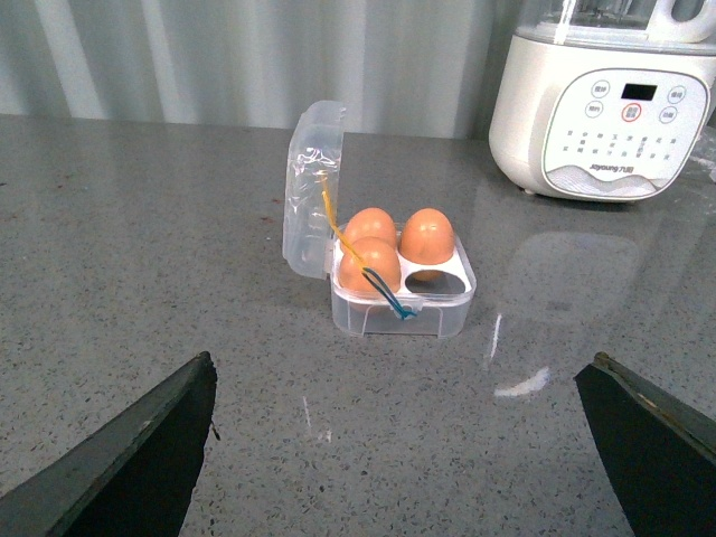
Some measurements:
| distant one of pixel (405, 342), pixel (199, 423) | pixel (405, 342) |
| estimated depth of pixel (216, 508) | 201 mm |
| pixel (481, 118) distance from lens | 720 mm |
